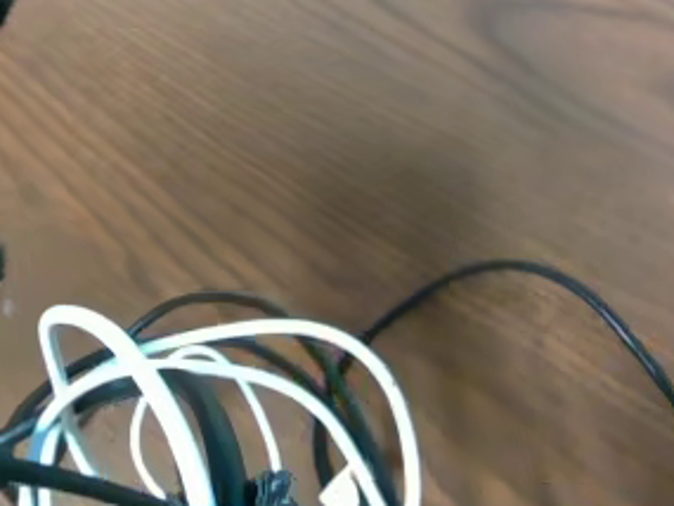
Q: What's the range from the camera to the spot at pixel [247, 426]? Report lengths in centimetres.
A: Approximately 32.4 cm.
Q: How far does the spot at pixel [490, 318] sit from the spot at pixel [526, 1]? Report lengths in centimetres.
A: Approximately 20.1 cm.
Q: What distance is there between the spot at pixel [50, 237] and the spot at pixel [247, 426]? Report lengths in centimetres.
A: Approximately 14.8 cm.
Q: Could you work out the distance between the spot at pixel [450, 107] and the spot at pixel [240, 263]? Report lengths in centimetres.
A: Approximately 13.9 cm.
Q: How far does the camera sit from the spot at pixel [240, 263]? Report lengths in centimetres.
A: Approximately 36.9 cm.
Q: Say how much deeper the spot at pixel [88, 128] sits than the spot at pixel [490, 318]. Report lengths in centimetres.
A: Approximately 6.7 cm.
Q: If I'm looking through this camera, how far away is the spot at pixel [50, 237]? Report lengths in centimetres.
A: Approximately 38.0 cm.
